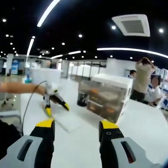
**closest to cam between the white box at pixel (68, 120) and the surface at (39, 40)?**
The white box at pixel (68, 120).

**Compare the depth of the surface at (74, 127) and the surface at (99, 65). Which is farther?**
The surface at (99, 65).

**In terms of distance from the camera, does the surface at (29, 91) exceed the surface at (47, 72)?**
No.

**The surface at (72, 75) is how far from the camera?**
5.38 metres.

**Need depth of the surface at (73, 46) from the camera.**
4.17 metres.

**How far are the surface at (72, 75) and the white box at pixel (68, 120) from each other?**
5.17 metres.

